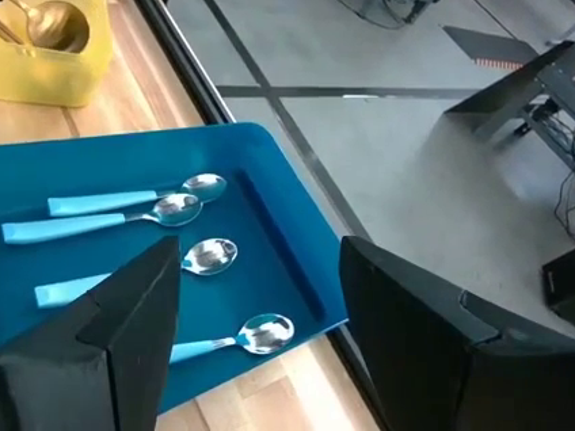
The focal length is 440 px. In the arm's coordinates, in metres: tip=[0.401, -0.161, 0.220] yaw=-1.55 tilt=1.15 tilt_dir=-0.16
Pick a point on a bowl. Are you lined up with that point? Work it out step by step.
Bowl: at (56, 25)
Where the gripper would land if lowered vertically: below the image
Offset right in the image ≈ -0.120 m
Offset up in the image ≈ 0.313 m
Image right, in the arm's axes = (cos(yaw), sin(yaw)) = (cos(-1.55), sin(-1.55)) = (0.021, -1.000)
Image up, in the arm's axes = (-sin(yaw), cos(yaw)) = (1.000, 0.021)
Move = offset right × image right + offset up × image up = -0.120 × (0.021, -1.000) + 0.313 × (1.000, 0.021) = (0.310, 0.127) m
Target = tip + move = (0.401, -0.161) + (0.310, 0.127) = (0.711, -0.034) m
Distance to move = √(0.310² + 0.127²) = 0.335 m
Lined up (within 0.02 m)? 0.335 ≥ 0.02, so no
